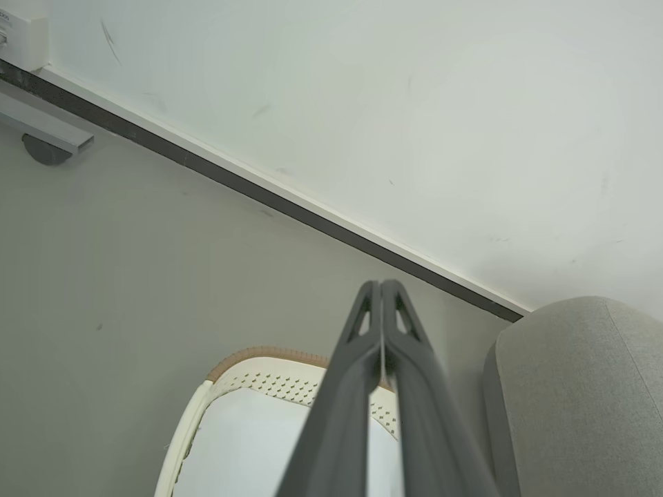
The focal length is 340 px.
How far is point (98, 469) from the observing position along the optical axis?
1.293ft

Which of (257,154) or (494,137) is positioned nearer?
(494,137)

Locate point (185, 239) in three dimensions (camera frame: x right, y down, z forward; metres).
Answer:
(-0.260, -0.016, 0.644)

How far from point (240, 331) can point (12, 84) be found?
24.49 inches

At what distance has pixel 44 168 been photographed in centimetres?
61.4

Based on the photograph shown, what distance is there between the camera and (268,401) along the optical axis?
1.504ft

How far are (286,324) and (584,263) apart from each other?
0.706 m

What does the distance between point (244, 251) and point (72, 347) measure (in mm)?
302

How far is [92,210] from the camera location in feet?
1.978

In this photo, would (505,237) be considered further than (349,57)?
Yes

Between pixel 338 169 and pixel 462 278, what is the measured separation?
415 mm

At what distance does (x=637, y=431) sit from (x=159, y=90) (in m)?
0.927

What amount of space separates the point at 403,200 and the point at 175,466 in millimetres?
595

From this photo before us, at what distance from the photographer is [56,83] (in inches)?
26.35

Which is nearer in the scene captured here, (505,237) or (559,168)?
(559,168)

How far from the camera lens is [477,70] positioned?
53.7cm

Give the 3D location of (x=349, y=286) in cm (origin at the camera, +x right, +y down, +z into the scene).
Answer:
(4.1, 8.3, 74.1)

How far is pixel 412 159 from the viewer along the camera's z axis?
2.161ft

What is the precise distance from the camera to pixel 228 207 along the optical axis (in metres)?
0.736

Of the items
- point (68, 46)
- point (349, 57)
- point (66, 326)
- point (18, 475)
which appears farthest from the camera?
point (68, 46)

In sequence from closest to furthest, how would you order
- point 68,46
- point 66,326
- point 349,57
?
point 66,326 < point 349,57 < point 68,46

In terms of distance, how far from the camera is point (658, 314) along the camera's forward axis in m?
0.798

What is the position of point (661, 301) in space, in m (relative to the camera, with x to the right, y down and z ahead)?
(0.875, 0.140, 0.773)
